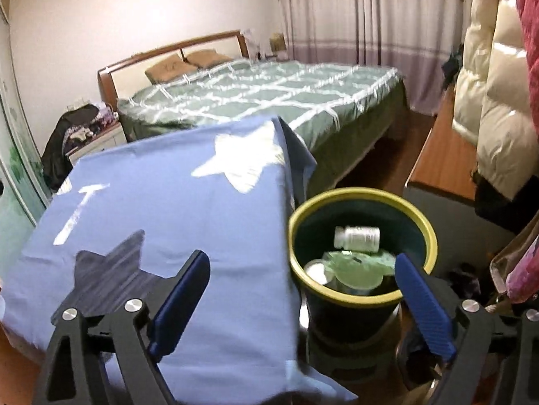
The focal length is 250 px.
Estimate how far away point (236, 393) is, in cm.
15.9
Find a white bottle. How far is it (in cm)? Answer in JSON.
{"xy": [357, 237], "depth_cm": 43.3}
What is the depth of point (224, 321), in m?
0.222
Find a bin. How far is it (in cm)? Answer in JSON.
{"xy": [300, 213], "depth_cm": 41.5}
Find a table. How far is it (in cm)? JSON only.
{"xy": [230, 287], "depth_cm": 25.6}
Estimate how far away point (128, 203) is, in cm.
39.6
